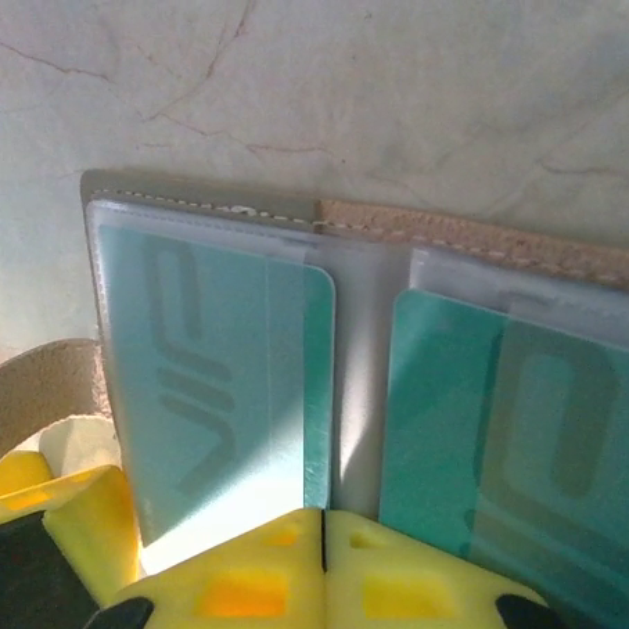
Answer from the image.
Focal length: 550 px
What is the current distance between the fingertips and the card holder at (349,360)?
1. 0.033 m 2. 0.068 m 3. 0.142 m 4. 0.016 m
1. 0.033 m
